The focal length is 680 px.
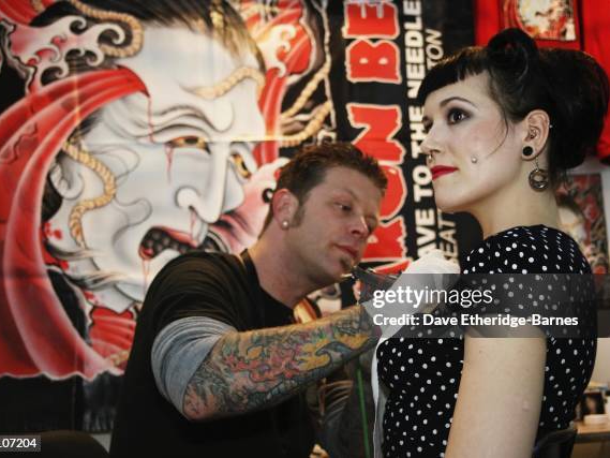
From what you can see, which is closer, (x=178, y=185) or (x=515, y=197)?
(x=515, y=197)

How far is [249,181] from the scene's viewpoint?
8.46 ft

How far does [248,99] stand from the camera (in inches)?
103

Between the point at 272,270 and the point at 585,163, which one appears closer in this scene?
the point at 272,270

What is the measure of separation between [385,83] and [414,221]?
1.86ft

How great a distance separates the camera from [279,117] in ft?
8.62

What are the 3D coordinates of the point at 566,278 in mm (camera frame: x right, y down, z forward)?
(381, 72, 990)

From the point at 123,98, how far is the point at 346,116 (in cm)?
86

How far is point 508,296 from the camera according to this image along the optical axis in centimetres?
93

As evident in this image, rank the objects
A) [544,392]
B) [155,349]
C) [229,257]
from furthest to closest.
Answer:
[229,257]
[155,349]
[544,392]

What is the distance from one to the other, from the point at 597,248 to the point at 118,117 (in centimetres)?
195

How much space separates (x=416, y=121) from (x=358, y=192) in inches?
26.4

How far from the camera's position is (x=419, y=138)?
2672 millimetres

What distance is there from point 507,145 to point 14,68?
2.06 metres

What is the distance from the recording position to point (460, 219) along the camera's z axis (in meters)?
2.63

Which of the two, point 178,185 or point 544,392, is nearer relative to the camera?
point 544,392

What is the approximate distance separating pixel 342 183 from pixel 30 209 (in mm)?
1161

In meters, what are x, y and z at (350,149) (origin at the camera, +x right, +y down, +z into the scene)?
(0.15, -0.26, 2.22)

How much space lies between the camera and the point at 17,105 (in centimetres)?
252

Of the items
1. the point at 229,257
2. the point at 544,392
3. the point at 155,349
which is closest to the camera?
the point at 544,392

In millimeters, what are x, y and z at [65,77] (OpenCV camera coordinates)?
(-902, -570, 2556)

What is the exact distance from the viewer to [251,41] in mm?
2659

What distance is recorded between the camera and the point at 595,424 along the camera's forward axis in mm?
2396
